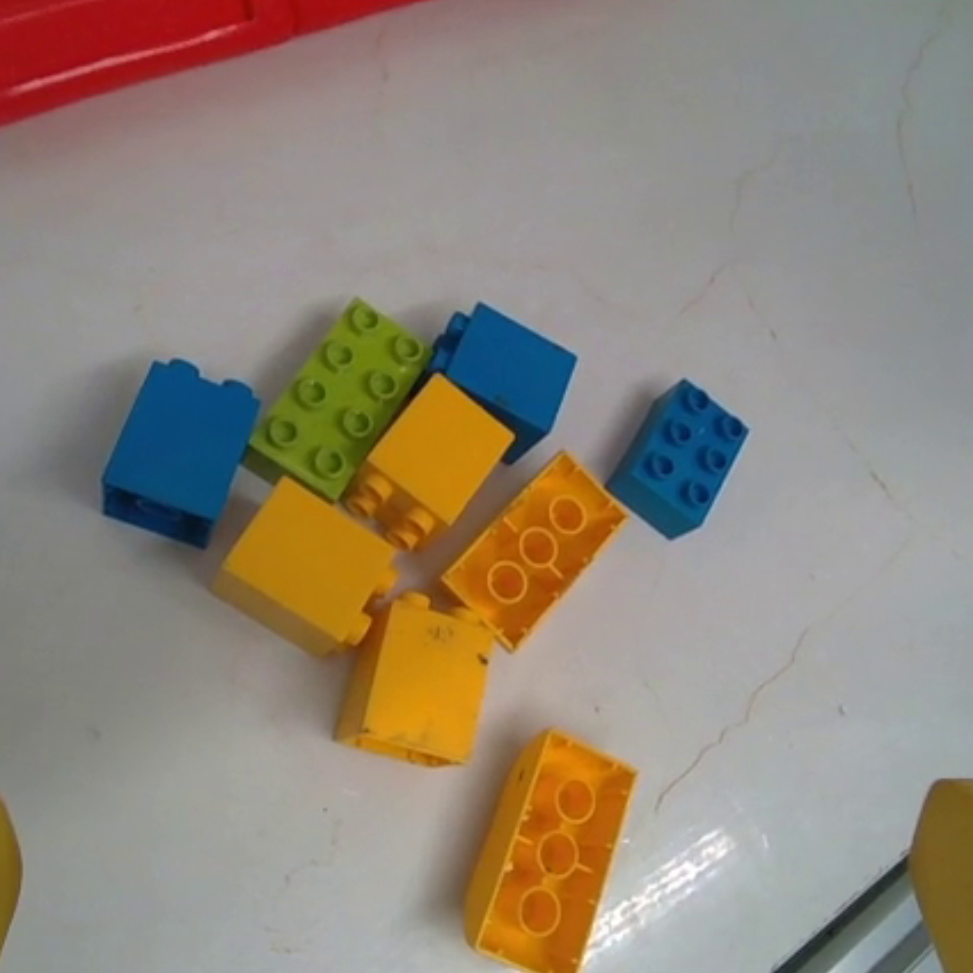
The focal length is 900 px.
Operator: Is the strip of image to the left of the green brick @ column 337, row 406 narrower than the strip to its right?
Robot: yes
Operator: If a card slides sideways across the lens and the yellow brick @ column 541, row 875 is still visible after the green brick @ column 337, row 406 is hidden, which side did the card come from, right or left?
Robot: left
